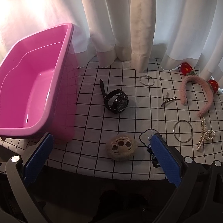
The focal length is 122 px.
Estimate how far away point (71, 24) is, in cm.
31.0
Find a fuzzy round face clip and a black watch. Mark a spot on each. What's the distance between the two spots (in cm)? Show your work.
Fuzzy round face clip: at (122, 146), depth ≈ 26.6 cm
Black watch: at (116, 100), depth ≈ 31.7 cm
Gap in the image plane ≈ 10.6 cm
Depth gap = 31.7 - 26.6 = 5.1 cm
Straight-line distance = sqrt(gap in the image plane^2 + depth gap^2) = sqrt(10.6^2 + 5.1^2) = 11.8 cm
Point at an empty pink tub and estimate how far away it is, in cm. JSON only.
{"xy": [27, 94], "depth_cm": 40.5}
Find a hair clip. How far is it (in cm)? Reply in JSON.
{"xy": [168, 100], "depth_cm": 35.0}
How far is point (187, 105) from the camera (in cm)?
33.3
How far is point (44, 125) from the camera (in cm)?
15.6
